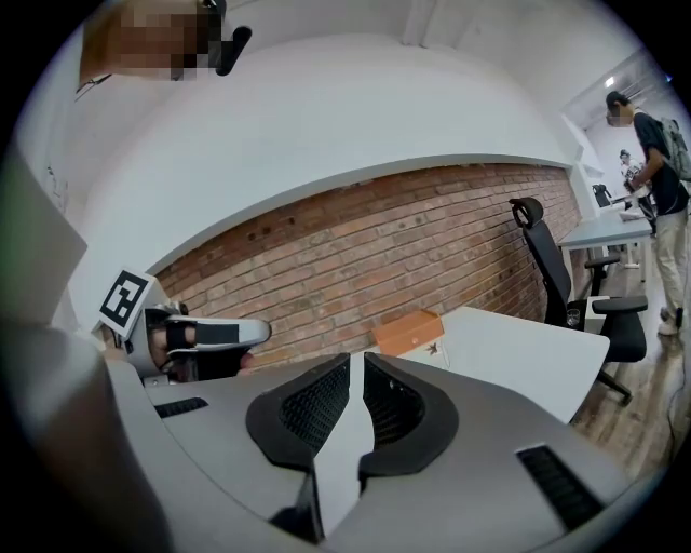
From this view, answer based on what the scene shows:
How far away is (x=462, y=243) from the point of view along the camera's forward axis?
69.5cm

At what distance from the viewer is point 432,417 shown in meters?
0.044

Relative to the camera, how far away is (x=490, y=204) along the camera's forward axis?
0.714m

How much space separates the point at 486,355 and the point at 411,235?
0.530 metres

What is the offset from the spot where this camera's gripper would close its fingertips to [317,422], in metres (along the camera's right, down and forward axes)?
(-0.010, 0.022, -0.040)

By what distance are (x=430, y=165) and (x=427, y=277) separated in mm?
526

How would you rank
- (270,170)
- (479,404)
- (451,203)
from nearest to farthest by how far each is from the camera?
(479,404), (270,170), (451,203)

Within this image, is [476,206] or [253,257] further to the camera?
[476,206]

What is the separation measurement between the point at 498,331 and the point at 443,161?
744 mm

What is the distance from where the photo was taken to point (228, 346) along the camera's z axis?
4.96 inches

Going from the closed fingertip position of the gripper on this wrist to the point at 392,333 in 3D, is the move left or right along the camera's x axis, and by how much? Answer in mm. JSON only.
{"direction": "right", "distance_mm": 156}

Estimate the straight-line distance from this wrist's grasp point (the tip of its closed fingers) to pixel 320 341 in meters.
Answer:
0.602

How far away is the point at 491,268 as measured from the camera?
70.0cm

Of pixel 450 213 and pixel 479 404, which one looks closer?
pixel 479 404

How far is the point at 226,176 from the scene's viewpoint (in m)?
0.500

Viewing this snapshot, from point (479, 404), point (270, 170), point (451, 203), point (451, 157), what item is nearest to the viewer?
point (479, 404)

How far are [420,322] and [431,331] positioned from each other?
1.96 inches

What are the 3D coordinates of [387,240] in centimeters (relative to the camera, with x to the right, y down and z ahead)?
(15.3, -15.0, 67.8)

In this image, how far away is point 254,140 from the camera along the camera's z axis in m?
0.505

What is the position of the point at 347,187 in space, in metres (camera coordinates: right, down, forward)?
(-0.018, -0.393, 0.675)

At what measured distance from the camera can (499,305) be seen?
2.287ft

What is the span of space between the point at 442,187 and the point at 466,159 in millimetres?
214

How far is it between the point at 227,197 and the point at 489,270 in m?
1.240

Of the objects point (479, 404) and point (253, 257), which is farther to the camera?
point (253, 257)

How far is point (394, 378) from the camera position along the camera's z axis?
7.6 cm

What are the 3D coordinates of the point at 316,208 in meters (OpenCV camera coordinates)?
(-0.147, -0.287, 0.668)

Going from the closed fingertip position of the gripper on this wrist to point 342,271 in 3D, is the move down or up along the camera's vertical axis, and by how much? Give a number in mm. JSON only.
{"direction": "up", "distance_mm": 69}
